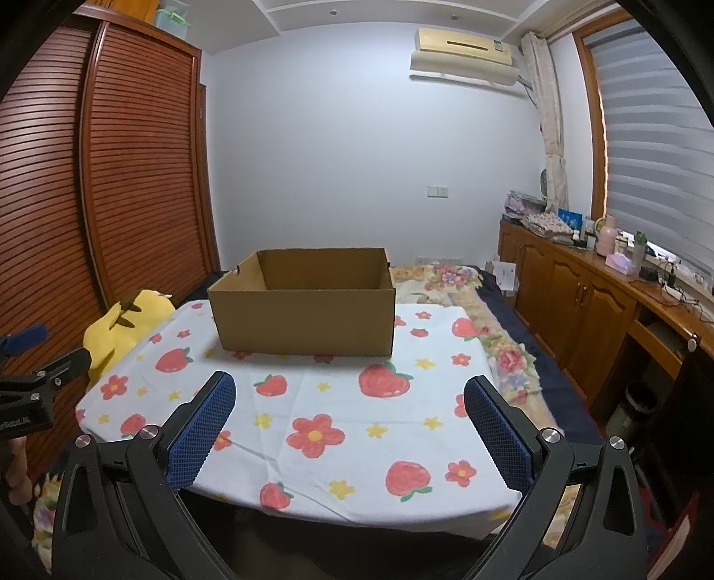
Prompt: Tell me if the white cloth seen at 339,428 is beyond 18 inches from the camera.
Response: no

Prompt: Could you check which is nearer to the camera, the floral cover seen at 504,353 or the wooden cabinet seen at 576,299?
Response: The floral cover, by the look of it.

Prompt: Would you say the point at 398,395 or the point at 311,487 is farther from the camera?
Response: The point at 398,395 sits farther back.

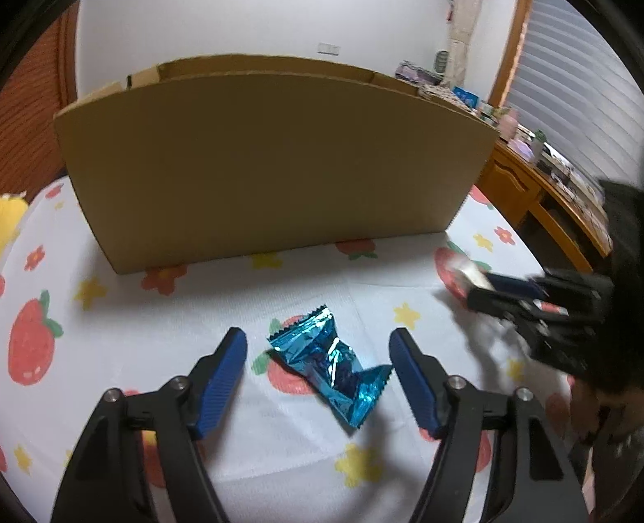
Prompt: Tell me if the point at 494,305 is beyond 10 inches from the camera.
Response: no

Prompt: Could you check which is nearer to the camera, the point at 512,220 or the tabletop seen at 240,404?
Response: The tabletop seen at 240,404, by the look of it.

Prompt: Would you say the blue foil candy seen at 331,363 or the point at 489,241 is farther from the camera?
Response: The point at 489,241 sits farther back.

